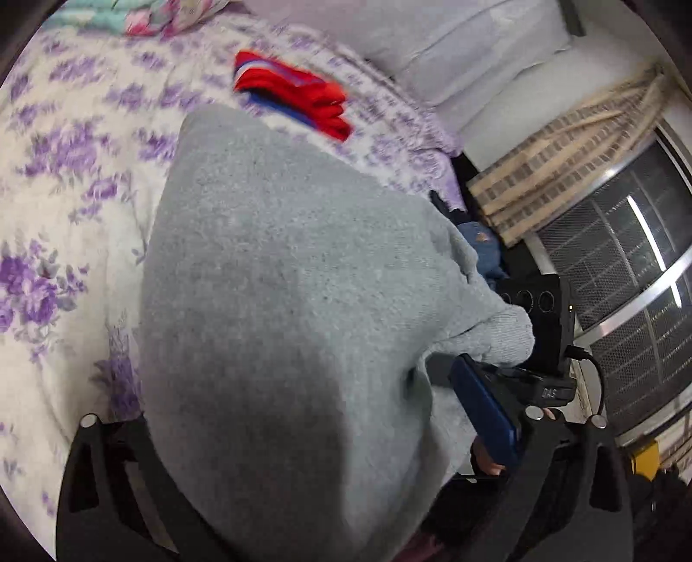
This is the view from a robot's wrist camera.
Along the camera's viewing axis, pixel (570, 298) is 15.7 centimetres out.
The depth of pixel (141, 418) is 7.7 centimetres.
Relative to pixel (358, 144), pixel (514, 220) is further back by 36.3 centimetres.
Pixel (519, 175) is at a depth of 73.1 centimetres.
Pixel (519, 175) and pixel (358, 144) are 65.8 centimetres apart.
